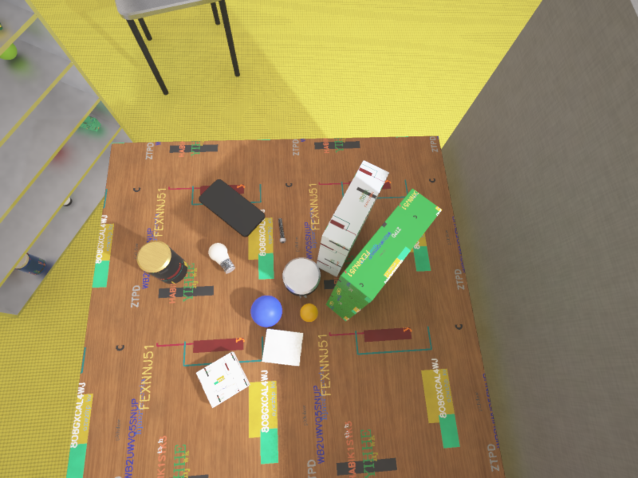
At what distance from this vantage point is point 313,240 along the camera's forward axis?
0.869 meters

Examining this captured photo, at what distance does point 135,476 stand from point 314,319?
45.6cm

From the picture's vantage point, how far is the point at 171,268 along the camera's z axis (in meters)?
0.737

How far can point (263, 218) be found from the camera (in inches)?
34.35

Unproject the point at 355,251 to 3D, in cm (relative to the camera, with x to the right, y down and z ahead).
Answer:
(8.7, 3.0, 86.6)

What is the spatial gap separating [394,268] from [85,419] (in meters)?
0.687

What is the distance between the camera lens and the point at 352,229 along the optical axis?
644mm

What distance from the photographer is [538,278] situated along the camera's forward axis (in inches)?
26.33

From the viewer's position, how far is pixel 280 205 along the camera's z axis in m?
0.893

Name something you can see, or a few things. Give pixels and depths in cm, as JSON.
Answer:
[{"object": "can", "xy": [301, 276], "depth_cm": 80.3}, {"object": "box", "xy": [350, 217], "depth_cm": 65.1}, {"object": "bulb", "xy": [221, 256], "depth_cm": 80.7}]

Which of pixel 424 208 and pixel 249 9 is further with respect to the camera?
pixel 249 9

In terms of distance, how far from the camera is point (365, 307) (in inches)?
32.45

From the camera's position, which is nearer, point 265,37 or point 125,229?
point 125,229

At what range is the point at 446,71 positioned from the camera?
200.5 cm

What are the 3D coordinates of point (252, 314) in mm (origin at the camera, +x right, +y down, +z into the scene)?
(-140, 159, 758)

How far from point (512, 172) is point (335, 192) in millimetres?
396

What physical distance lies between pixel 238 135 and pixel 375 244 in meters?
1.442
